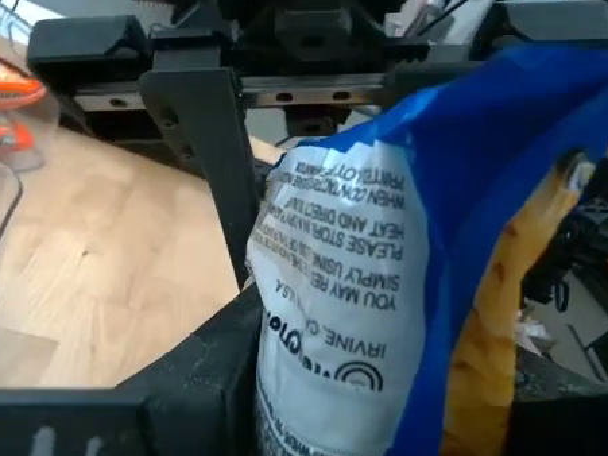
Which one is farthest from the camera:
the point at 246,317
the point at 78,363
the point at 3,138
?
the point at 3,138

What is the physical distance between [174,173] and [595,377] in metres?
2.577

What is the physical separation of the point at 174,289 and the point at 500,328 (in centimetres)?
35.1

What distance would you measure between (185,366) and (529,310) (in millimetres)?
2770

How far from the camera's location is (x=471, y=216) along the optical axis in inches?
2.51

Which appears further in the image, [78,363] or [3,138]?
[3,138]

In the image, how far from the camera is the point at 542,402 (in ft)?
0.171

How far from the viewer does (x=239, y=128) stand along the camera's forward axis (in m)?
0.135

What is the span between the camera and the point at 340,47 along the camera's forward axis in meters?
0.141

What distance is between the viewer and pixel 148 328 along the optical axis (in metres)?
0.339

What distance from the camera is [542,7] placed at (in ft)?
0.427

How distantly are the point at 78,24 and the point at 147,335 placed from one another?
0.829 ft

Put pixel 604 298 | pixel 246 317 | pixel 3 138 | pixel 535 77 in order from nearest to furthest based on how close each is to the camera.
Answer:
1. pixel 535 77
2. pixel 246 317
3. pixel 3 138
4. pixel 604 298

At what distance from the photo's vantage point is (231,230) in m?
0.138

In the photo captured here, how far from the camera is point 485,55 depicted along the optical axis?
0.144m

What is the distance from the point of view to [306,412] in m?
0.066

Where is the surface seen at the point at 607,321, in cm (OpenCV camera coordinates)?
(200.8, 62.2, 292.3)

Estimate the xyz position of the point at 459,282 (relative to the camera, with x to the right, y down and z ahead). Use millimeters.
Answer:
(23, 8, 65)

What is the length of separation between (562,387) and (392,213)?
0.032m

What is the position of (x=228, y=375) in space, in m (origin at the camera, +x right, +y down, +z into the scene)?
(-0.011, 0.022, 0.064)

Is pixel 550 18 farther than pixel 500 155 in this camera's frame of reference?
Yes

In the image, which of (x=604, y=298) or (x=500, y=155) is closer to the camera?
(x=500, y=155)
